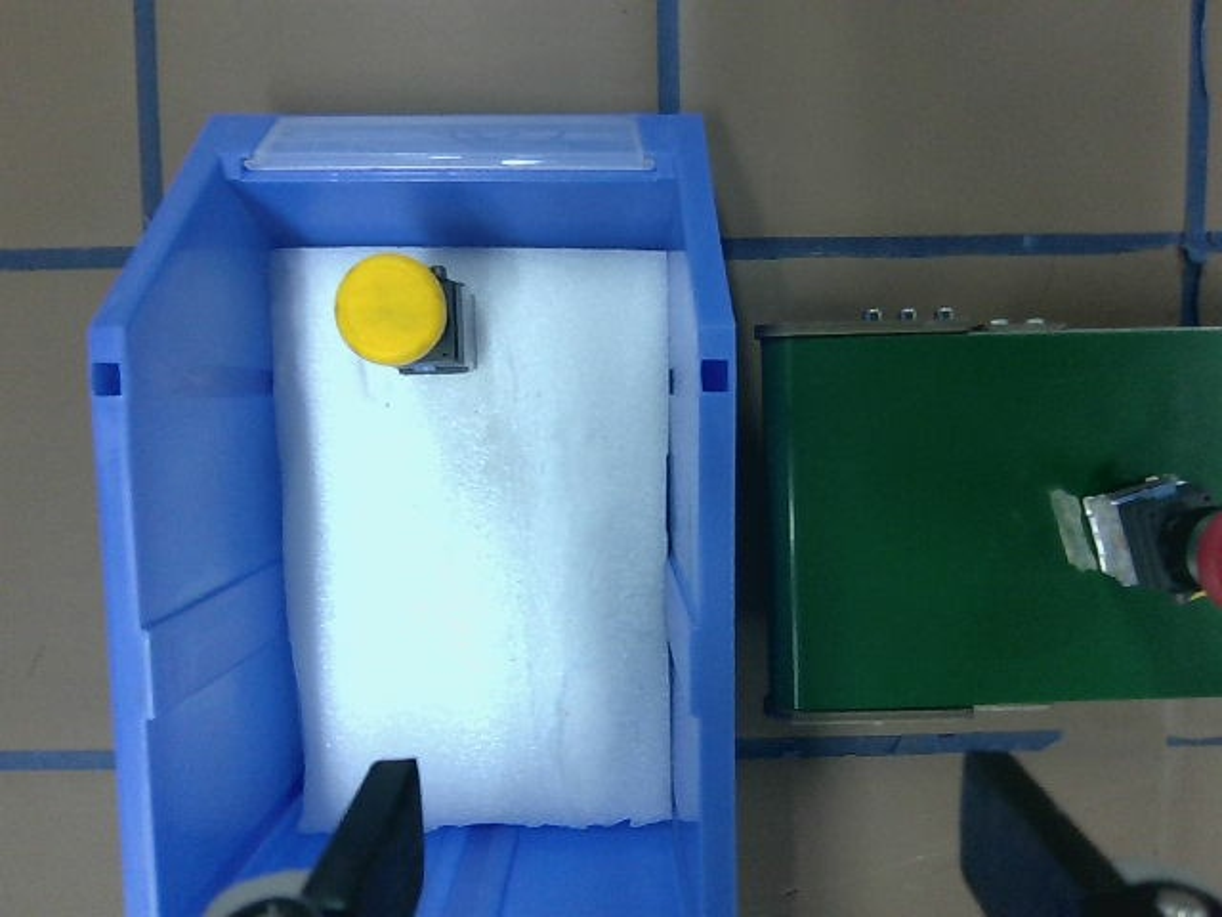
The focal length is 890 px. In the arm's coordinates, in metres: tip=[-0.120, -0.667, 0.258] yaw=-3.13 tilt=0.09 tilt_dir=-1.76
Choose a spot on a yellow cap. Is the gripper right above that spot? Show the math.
Yellow cap: pixel (388, 300)
Going straight down, the gripper lands at: (640, 581)
Error right in the picture ≈ -0.086 m
Error up in the picture ≈ 0.110 m
Picture right, in the arm's axes = (cos(yaw), sin(yaw)) = (cos(-3.13), sin(-3.13)) = (-1.000, -0.012)
Picture up, in the arm's axes = (-sin(yaw), cos(yaw)) = (0.012, -1.000)
Move = error right · picture right + error up · picture up = -0.086 · (-1.000, -0.012) + 0.110 · (0.012, -1.000) = (0.087, -0.109) m
Target = tip + move = (-0.120, -0.667) + (0.087, -0.109) = (-0.033, -0.776) m
Distance to move = √(0.087² + (-0.109)²) = 0.139 m
Lined up (within 0.02 m)? 0.139 ≥ 0.02, so no
